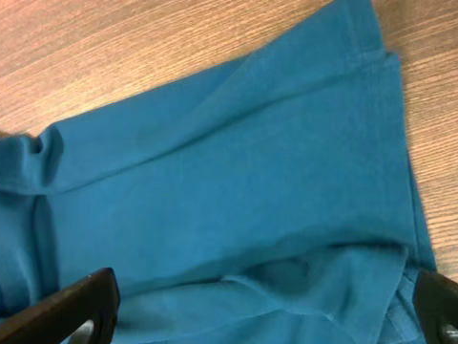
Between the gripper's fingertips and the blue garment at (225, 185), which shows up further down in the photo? The gripper's fingertips.
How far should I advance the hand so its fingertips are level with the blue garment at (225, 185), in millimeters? About 166 millimeters.
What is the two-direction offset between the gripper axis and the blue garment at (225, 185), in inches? 1.6 inches to the left and 2.0 inches down.
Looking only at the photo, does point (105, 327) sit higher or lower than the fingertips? Lower.
